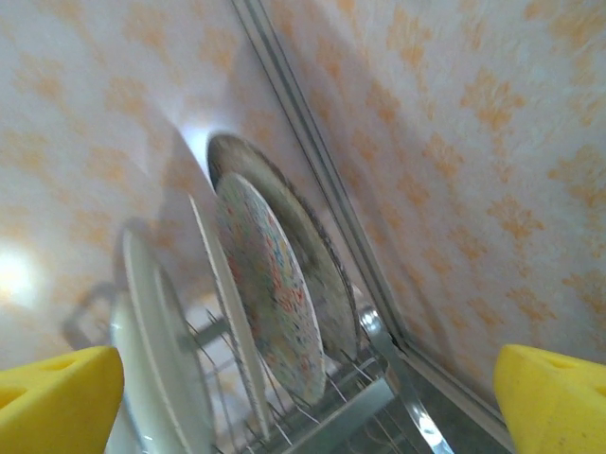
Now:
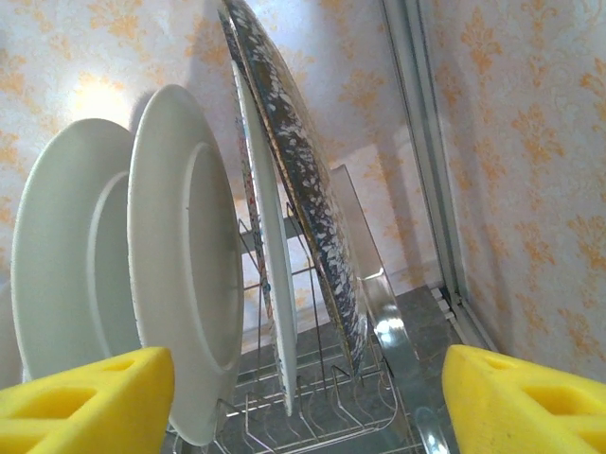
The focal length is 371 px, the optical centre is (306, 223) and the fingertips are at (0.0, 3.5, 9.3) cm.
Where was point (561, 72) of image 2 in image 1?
[411, 152]
